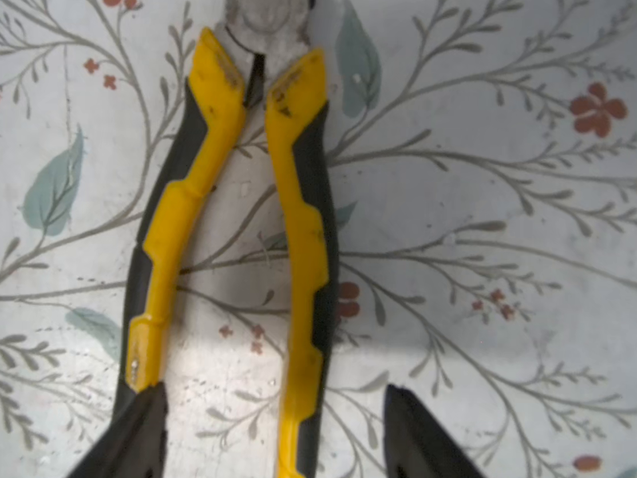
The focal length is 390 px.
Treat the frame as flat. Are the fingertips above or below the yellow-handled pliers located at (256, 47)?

below

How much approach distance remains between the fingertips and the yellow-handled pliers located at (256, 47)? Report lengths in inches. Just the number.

1.4

